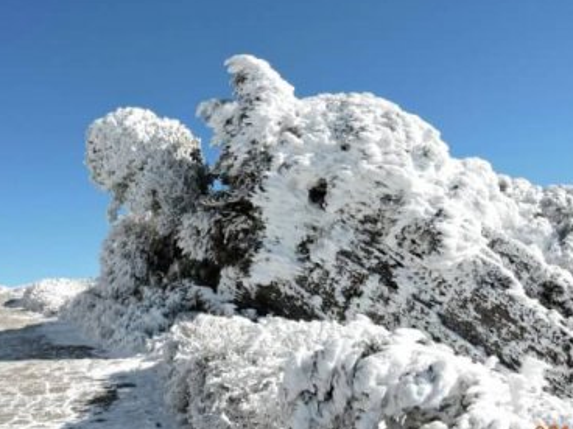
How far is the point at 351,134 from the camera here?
16.2m

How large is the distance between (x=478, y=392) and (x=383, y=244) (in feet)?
33.3

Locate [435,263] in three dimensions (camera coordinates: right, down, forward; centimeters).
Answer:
(370, 124, 1395)

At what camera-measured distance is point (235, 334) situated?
1156 centimetres

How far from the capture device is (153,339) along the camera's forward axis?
15621 millimetres

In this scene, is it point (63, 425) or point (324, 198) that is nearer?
point (63, 425)

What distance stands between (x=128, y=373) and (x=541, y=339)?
1014cm

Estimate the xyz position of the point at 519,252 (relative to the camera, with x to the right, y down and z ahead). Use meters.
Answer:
(6.03, 1.00, 14.70)

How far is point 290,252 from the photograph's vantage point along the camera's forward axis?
52.0ft

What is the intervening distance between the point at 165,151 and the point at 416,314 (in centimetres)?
1125

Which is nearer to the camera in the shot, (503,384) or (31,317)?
(503,384)

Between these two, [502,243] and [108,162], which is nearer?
[502,243]

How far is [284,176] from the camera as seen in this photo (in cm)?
1636

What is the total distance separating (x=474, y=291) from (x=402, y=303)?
1755 mm

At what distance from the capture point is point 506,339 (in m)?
13.4

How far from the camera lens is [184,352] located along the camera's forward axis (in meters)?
11.6

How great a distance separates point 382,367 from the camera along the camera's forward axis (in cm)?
500

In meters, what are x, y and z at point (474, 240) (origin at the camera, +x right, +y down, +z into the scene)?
(4.74, 0.66, 14.25)

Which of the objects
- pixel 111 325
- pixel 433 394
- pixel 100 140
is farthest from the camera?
pixel 100 140

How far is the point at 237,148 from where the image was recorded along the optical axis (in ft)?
57.6

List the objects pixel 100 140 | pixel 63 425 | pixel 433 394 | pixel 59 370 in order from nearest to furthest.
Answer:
pixel 433 394
pixel 63 425
pixel 59 370
pixel 100 140

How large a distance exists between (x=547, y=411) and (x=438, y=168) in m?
10.5

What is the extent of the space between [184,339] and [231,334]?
1334mm
